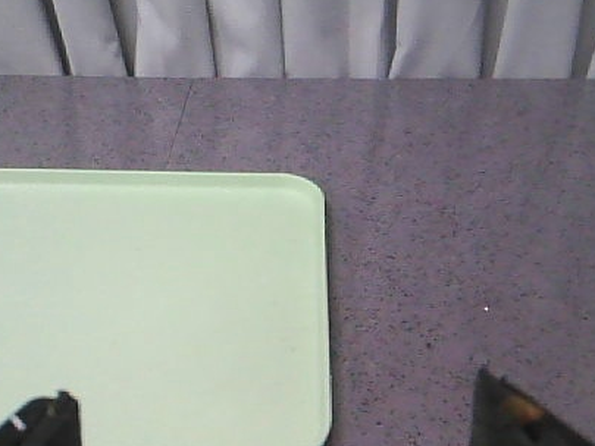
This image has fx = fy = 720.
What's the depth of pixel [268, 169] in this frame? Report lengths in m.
Around 0.583 meters.
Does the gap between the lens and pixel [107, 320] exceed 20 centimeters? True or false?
true
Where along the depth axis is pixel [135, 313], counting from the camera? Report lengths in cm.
Pixel [135, 313] sits about 43.7 centimeters away.
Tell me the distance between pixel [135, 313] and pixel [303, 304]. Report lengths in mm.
Best guess: 103 millimeters.
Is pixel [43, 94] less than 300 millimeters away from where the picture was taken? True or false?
false
